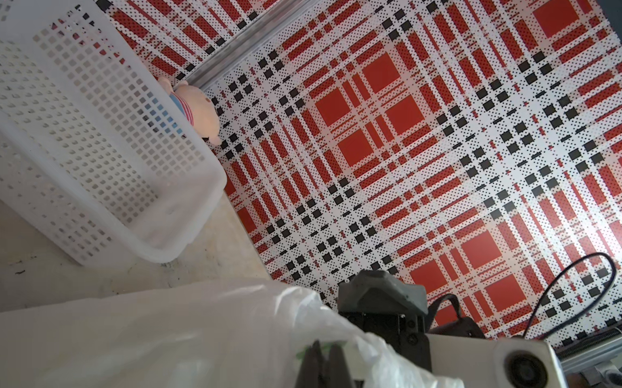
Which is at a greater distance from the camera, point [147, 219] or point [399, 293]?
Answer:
Point [147, 219].
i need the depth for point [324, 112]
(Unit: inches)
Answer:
28.2 inches.
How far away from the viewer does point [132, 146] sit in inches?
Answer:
18.1 inches.
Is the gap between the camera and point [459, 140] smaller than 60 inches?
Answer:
Yes.
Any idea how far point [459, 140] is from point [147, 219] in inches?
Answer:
26.0 inches.
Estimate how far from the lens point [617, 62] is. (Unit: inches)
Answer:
22.7 inches.
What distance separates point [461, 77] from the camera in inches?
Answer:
25.3 inches.
